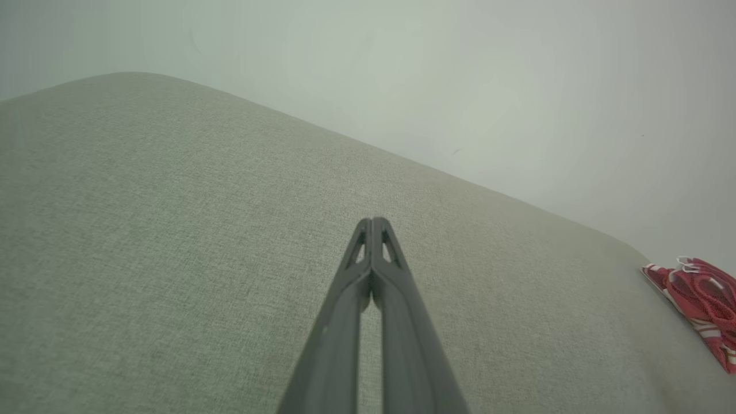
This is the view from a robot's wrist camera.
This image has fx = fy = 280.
Compare the depth of point (535, 191) and point (192, 240); which is closer to the camera?
point (192, 240)
What's the distance to point (626, 308) from the camera position? In cm, please. Leave out the unit.
35
Seen from the camera, which is farther off, point (528, 174) or point (314, 74)?
point (528, 174)
please estimate depth for point (170, 390)
In cm, please. Leave out the unit.
14
At what distance from the camera does point (203, 254) appear? In cm, please. Leave out the unit.
20
